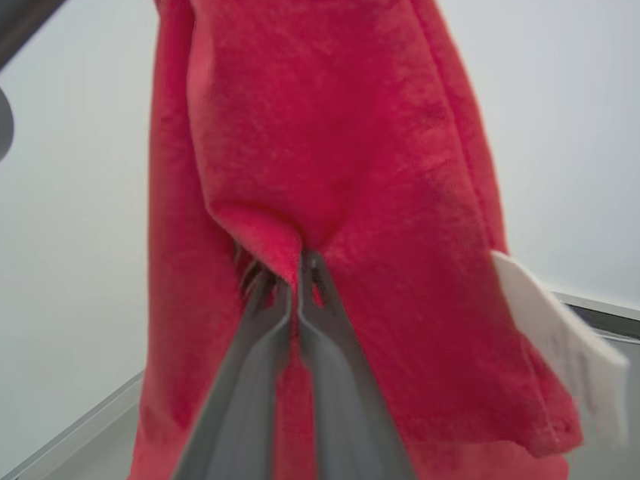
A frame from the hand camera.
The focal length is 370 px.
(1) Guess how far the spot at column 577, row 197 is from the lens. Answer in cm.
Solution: 67.6
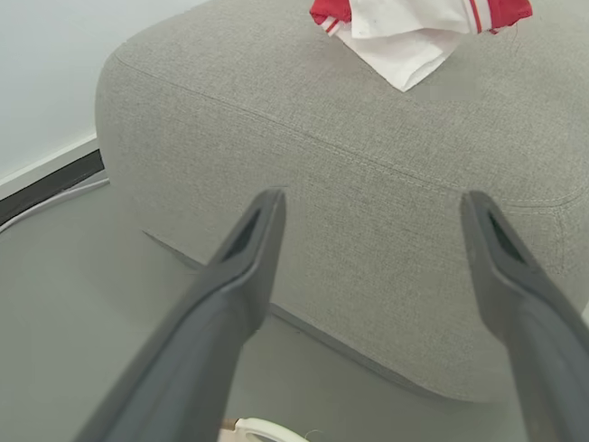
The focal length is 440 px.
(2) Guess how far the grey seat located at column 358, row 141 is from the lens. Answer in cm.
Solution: 34.6
